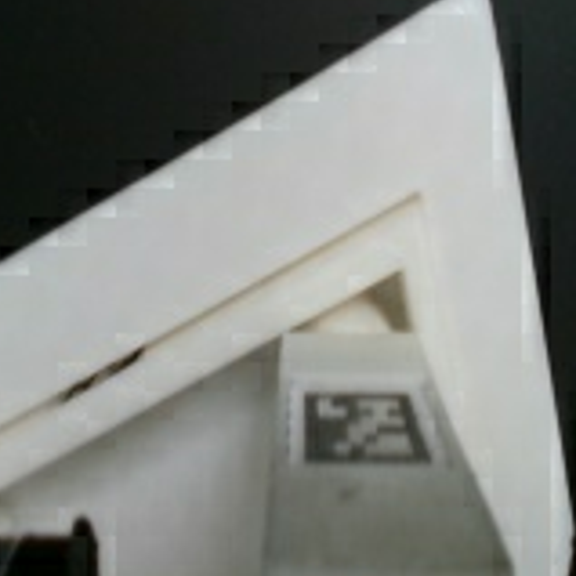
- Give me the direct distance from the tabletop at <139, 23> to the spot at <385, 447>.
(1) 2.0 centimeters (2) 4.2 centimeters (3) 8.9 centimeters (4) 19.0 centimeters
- 3
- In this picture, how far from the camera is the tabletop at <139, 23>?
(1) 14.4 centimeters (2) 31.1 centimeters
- 1
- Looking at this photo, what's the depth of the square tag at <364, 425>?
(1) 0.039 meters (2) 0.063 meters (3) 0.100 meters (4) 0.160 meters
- 3
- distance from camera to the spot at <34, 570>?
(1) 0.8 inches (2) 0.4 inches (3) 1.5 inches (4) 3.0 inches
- 4
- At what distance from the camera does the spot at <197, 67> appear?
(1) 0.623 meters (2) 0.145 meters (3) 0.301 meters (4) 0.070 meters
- 2
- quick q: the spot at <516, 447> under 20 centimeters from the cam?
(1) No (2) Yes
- 2
